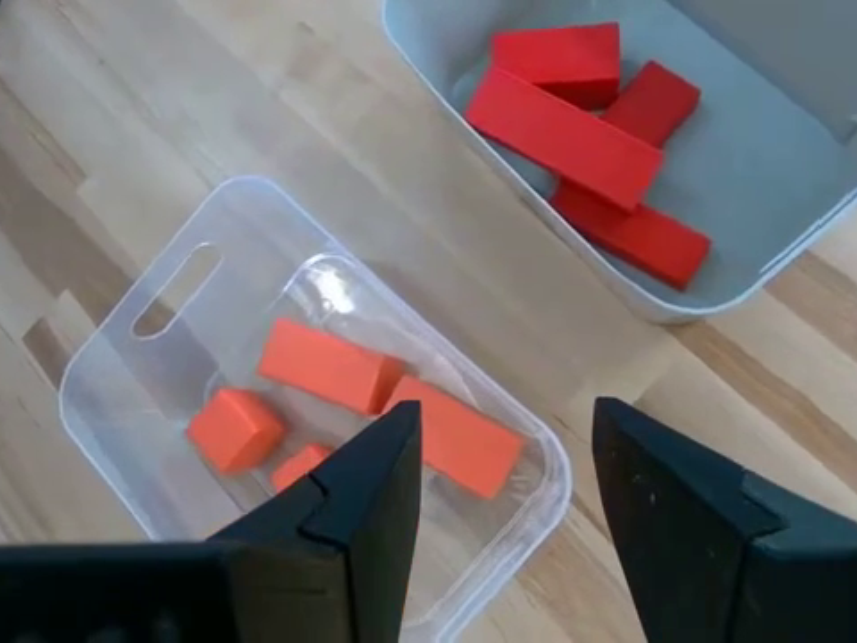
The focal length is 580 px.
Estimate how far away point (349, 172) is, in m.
0.335
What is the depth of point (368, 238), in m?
0.325
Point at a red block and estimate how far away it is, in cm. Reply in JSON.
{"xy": [565, 59], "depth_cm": 28.1}
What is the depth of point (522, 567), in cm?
27.6
